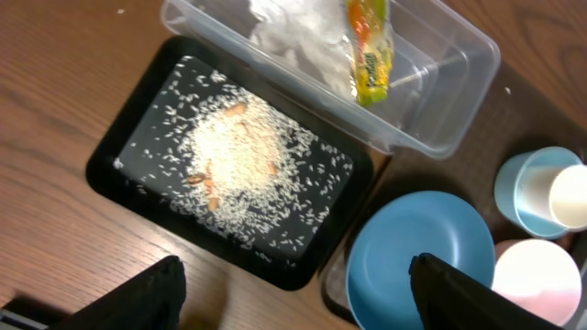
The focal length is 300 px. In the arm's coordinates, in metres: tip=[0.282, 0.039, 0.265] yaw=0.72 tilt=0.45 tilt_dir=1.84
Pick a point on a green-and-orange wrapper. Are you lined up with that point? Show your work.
Green-and-orange wrapper: pixel (368, 46)
Where the gripper would land: (249, 180)
Gap right in the picture ≈ 0.126 m
Gap up in the picture ≈ 0.153 m
Picture right, in the arm's axes = (cos(yaw), sin(yaw)) = (cos(0.72), sin(0.72)) = (0.752, 0.659)
Picture up, in the arm's axes = (-sin(yaw), cos(yaw)) = (-0.659, 0.752)
Move = gap right × picture right + gap up × picture up = 0.126 × (0.752, 0.659) + 0.153 × (-0.659, 0.752) = (-0.006, 0.198) m
Target = tip + move = (0.282, 0.039) + (-0.006, 0.198) = (0.276, 0.237) m
Length of the move = √((-0.006)² + 0.198²) = 0.198 m
Lined up (within 0.02 m)? 0.198 ≥ 0.02, so no
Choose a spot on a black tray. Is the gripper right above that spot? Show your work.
Black tray: pixel (303, 269)
Where the gripper would land: (249, 180)
Gap right in the picture ≈ 0.067 m
Gap up in the picture ≈ -0.115 m
Picture right, in the arm's axes = (cos(yaw), sin(yaw)) = (cos(0.72), sin(0.72)) = (0.752, 0.659)
Picture up, in the arm's axes = (-sin(yaw), cos(yaw)) = (-0.659, 0.752)
Move = gap right × picture right + gap up × picture up = 0.067 × (0.752, 0.659) + (-0.115) × (-0.659, 0.752) = (0.126, -0.042) m
Target = tip + move = (0.282, 0.039) + (0.126, -0.042) = (0.408, -0.003) m
Length of the move = √(0.126² + (-0.042)²) = 0.133 m
Lined up (within 0.02 m)? 0.133 ≥ 0.02, so no
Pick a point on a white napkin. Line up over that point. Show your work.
White napkin: pixel (293, 27)
Where the gripper would land: (249, 180)
Gap right in the picture ≈ 0.047 m
Gap up in the picture ≈ 0.175 m
Picture right, in the arm's axes = (cos(yaw), sin(yaw)) = (cos(0.72), sin(0.72)) = (0.752, 0.659)
Picture up, in the arm's axes = (-sin(yaw), cos(yaw)) = (-0.659, 0.752)
Move = gap right × picture right + gap up × picture up = 0.047 × (0.752, 0.659) + 0.175 × (-0.659, 0.752) = (-0.080, 0.163) m
Target = tip + move = (0.282, 0.039) + (-0.080, 0.163) = (0.202, 0.202) m
Length of the move = √((-0.080)² + 0.163²) = 0.182 m
Lined up before moving (within 0.02 m)? 0.182 ≥ 0.02, so no
